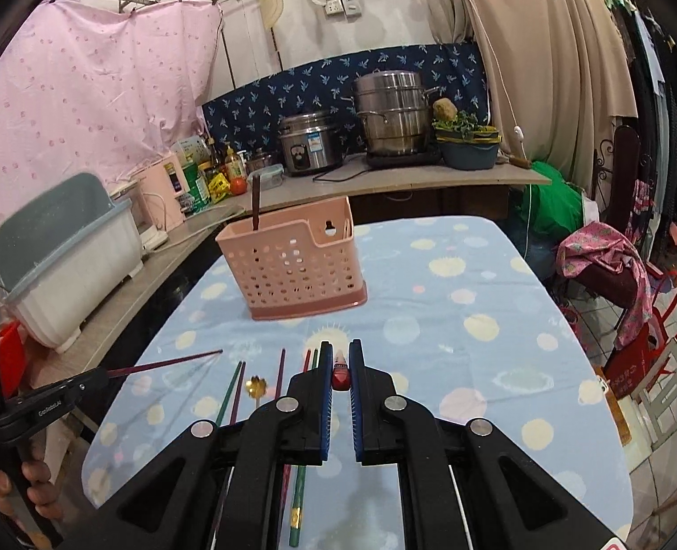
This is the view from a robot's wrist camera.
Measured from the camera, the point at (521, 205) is 34 in away.
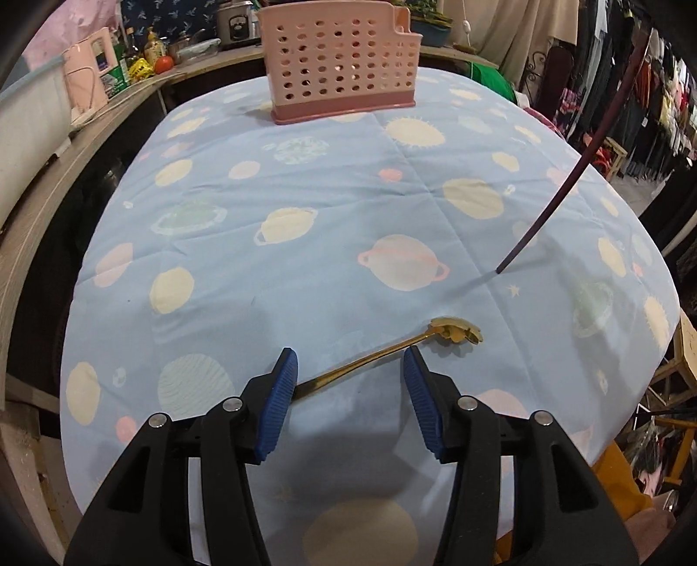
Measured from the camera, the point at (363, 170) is 8 in away.
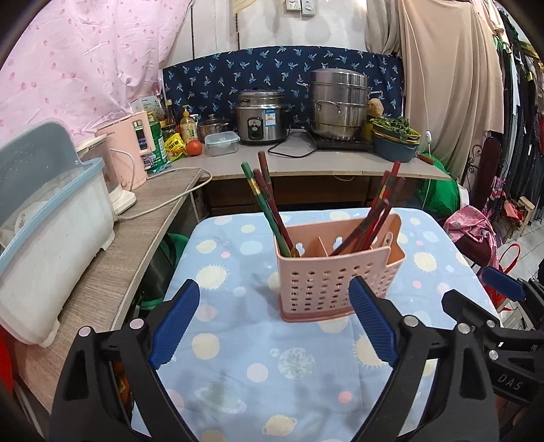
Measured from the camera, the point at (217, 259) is 17 in away.
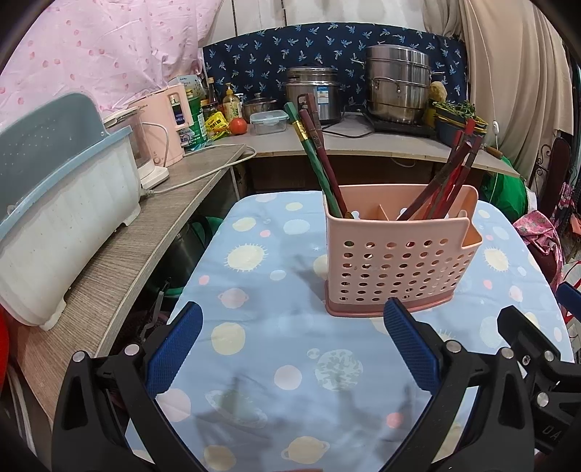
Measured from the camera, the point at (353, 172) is 29 in away.
